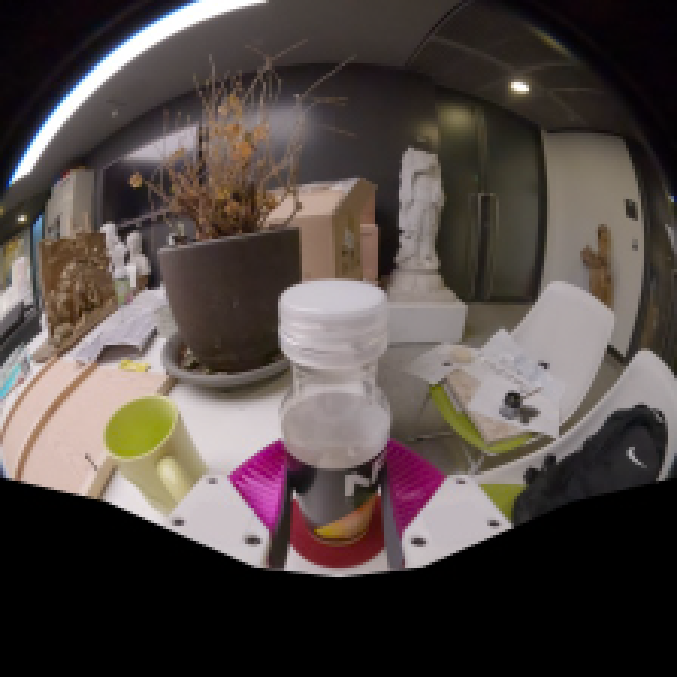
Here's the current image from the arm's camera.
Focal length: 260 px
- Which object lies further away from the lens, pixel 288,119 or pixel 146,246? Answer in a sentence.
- In terms of distance to the camera, between pixel 288,119 and pixel 146,246 the larger belongs to pixel 146,246.
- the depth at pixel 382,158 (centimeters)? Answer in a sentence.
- The distance between the lens and pixel 382,158 is 204 cm.
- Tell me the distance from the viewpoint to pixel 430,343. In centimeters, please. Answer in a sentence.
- The camera's distance to pixel 430,343 comes out to 202 cm.
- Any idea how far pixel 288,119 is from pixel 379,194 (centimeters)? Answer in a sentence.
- The Euclidean distance from pixel 288,119 to pixel 379,194 measures 115 cm.
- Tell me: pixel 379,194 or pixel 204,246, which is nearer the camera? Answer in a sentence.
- Comparing how far pixel 379,194 and pixel 204,246 are from the camera, the nearer is pixel 204,246.
